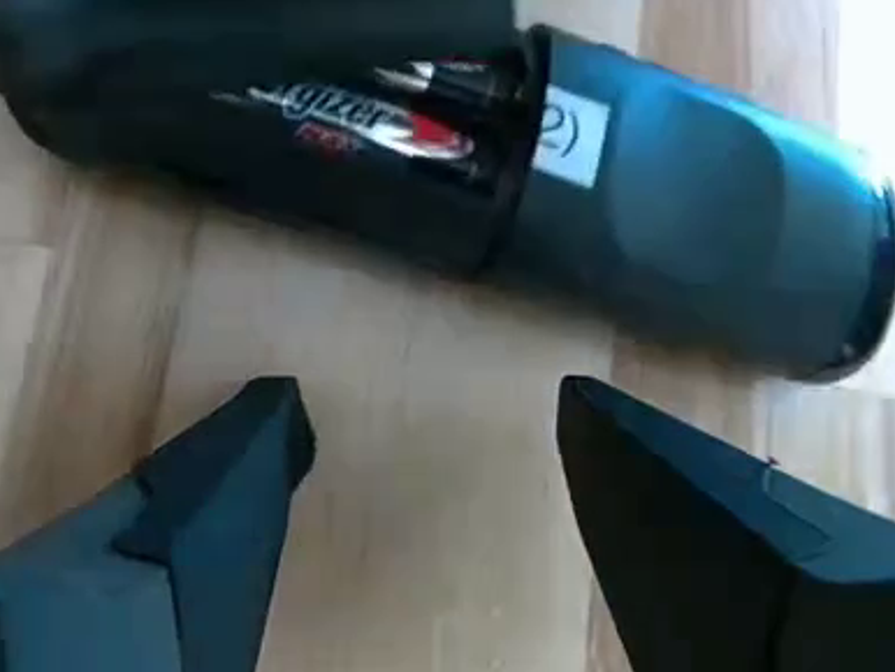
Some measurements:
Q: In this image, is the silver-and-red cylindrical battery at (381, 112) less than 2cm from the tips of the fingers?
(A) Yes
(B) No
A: B
